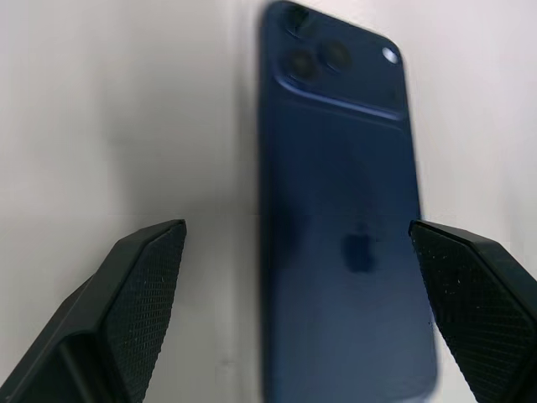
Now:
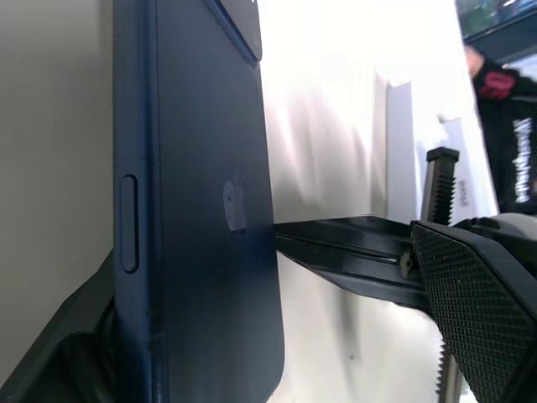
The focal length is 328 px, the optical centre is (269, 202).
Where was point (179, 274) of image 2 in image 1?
on the gripper
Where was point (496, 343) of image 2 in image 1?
on the gripper
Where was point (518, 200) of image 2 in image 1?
out of view
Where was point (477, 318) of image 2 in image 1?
on the gripper
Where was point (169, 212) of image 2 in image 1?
on the gripper
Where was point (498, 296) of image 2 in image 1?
on the gripper
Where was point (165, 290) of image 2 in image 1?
on the gripper
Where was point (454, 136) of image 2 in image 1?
out of view
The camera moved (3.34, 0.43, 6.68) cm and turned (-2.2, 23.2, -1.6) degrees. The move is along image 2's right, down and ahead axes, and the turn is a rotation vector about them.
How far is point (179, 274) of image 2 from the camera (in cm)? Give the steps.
In image 1: it moves with the camera, so can't triangulate
Depth ≈ 6.7 cm
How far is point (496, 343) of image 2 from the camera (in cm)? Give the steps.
In image 1: it moves with the camera, so can't triangulate
Depth ≈ 6.4 cm
